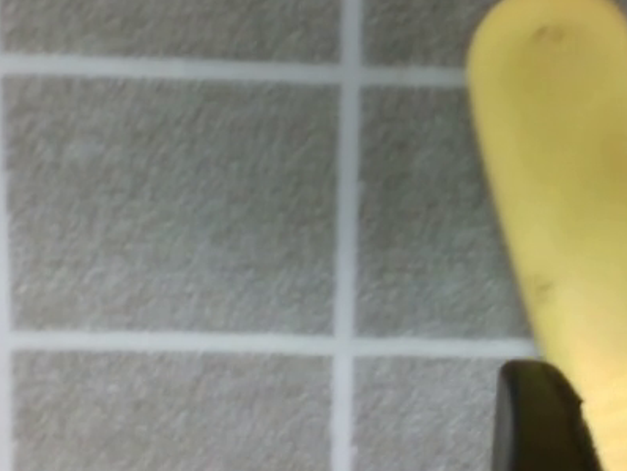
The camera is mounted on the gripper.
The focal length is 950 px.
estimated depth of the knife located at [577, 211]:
13.5 cm
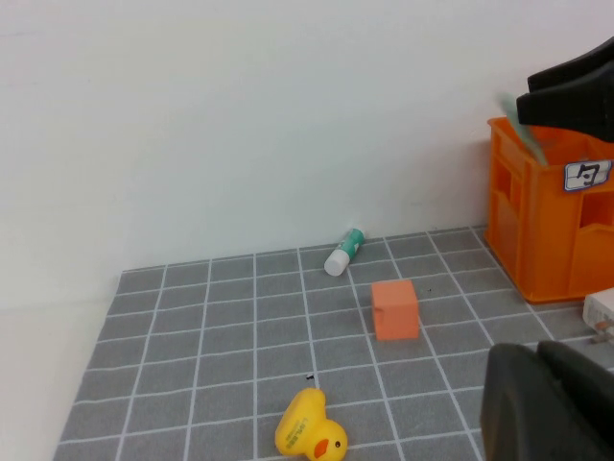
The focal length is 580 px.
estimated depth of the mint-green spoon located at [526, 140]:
50.6 cm
